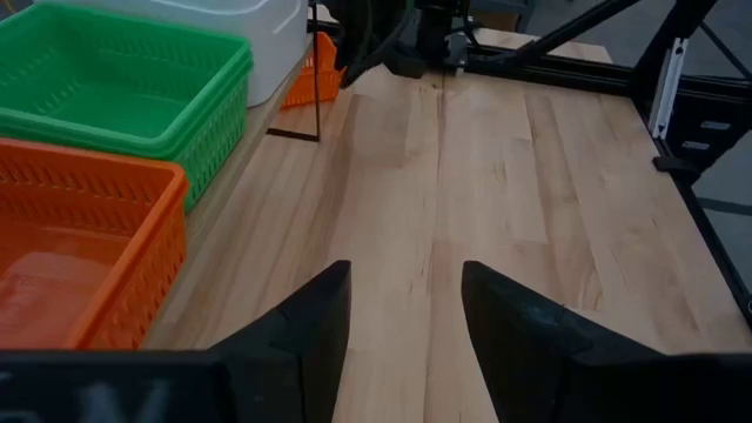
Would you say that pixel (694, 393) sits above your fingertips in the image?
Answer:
No.
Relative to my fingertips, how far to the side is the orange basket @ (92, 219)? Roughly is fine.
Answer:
To line the gripper up with the orange basket @ (92, 219), it needs to move 0.18m left.
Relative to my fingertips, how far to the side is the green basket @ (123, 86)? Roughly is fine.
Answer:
To line the gripper up with the green basket @ (123, 86), it needs to move 0.21m left.
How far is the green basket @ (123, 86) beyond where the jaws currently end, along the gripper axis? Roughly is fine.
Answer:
Along where the gripper points, the separation between its tips and the green basket @ (123, 86) is 0.22m.
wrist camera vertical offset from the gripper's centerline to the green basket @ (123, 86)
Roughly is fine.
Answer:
According to the wrist camera, the green basket @ (123, 86) sits relative to the claw's center line at 0.05m up.
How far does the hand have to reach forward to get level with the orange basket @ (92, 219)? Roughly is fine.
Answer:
The gripper's remaining advance to be level with the orange basket @ (92, 219) is 0.11m.
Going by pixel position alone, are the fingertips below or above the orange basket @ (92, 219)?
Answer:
In the frame, the fingertips are below the orange basket @ (92, 219).
